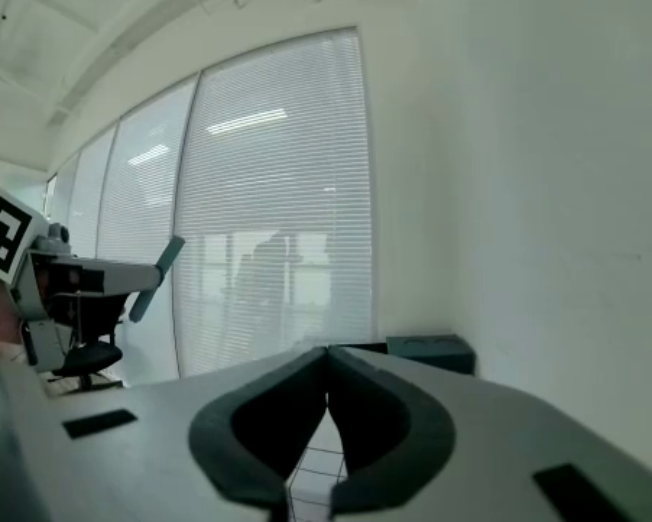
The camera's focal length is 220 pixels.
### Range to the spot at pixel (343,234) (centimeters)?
approximately 85.3 centimeters

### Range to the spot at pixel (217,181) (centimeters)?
approximately 99.4 centimeters

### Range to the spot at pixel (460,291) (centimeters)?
approximately 67.4 centimeters

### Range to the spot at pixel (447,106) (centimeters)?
approximately 62.2 centimeters

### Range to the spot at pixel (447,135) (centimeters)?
approximately 68.2 centimeters

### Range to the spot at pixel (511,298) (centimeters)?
approximately 36.0 centimeters

